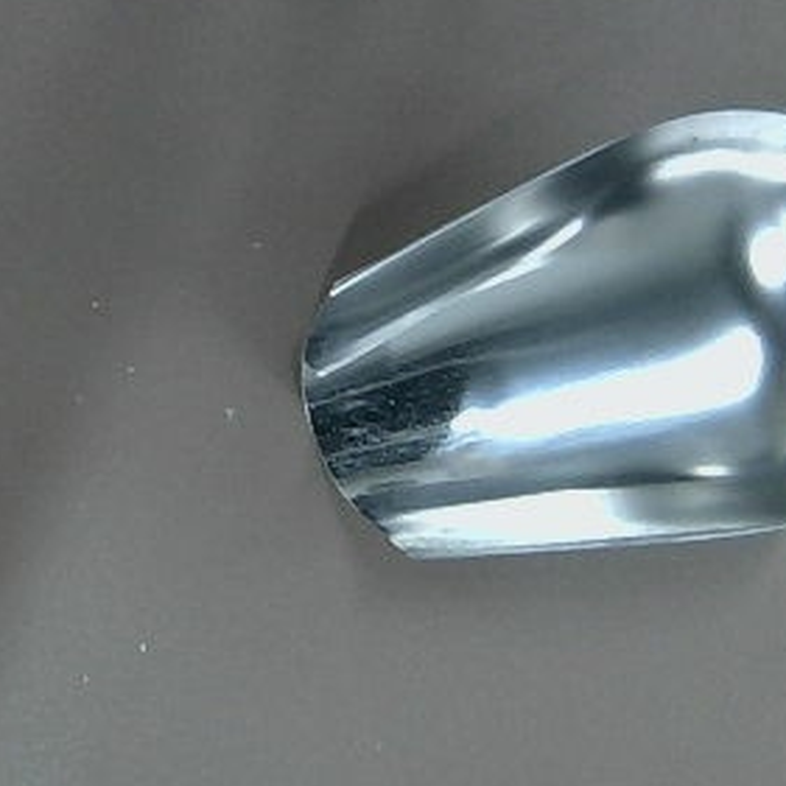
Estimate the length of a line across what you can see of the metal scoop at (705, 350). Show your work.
Physical size ≈ 9.9 cm
Endpoints: (679, 118), (726, 535)
Size in pixels = √((726 − 679)² + (535 − 118)²) = 420 px
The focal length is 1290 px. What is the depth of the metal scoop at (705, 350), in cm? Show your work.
Distance = focal length × physical size / size in pixels = 1290 × 9.9 / 420 = 30.4 cm
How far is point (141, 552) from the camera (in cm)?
32.1
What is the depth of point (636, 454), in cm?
30.3
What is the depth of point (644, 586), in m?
0.323
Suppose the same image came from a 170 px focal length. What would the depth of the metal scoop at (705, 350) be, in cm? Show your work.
Distance = focal length × physical size / size in pixels = 170 × 9.9 / 420 = 4.0 cm
